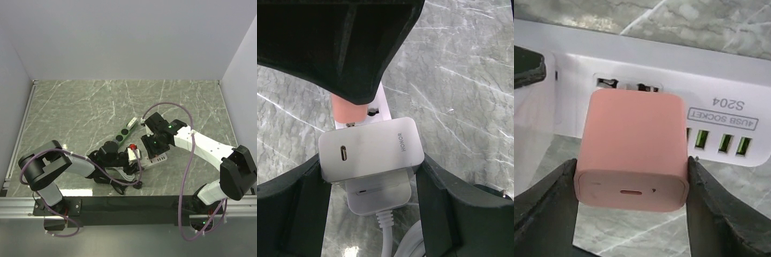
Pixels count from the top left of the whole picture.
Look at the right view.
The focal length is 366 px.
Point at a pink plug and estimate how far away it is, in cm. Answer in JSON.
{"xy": [633, 148], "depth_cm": 13.5}
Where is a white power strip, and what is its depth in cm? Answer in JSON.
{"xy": [735, 93], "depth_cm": 17.1}
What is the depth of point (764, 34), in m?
0.186
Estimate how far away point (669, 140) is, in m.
0.138
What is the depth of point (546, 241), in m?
0.099
